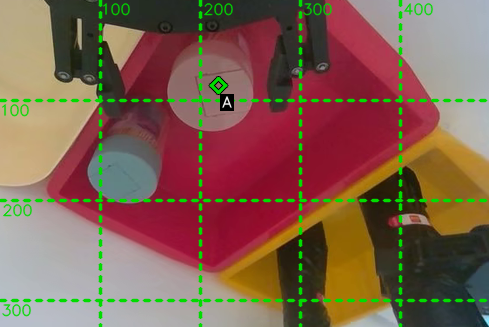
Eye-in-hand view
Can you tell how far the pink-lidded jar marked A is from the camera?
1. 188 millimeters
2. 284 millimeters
1. 188 millimeters
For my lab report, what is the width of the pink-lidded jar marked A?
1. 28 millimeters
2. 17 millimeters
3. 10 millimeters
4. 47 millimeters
4. 47 millimeters
